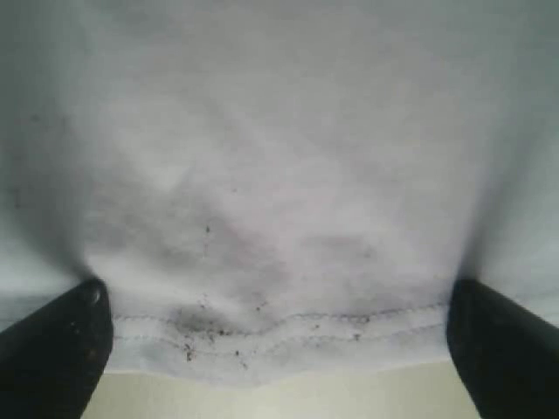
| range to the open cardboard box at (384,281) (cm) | no open cardboard box in this image |
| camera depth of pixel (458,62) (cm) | 9.5 |
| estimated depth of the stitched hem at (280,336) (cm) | 12.4 |
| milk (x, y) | no milk visible |
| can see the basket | no |
